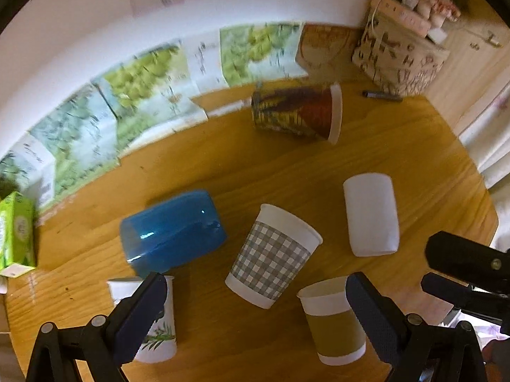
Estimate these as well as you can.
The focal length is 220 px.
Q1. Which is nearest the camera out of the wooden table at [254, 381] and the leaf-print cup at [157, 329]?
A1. Closer: the leaf-print cup

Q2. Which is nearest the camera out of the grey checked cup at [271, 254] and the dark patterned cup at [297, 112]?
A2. Closer: the grey checked cup

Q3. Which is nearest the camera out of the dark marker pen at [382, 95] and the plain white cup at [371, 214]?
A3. Closer: the plain white cup

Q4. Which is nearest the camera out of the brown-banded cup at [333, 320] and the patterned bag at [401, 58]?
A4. Closer: the brown-banded cup

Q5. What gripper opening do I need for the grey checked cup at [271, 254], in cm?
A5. Approximately 5.7 centimeters.

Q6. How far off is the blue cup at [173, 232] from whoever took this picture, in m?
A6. Looks like 0.194 meters.

